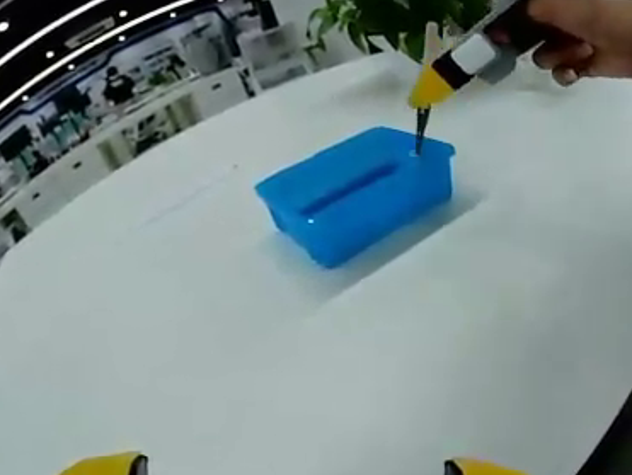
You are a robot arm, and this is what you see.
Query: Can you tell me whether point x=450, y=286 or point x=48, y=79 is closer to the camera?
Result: point x=450, y=286
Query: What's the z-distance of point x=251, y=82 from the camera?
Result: approximately 260.4 cm
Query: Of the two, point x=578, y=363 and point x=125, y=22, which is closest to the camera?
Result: point x=578, y=363
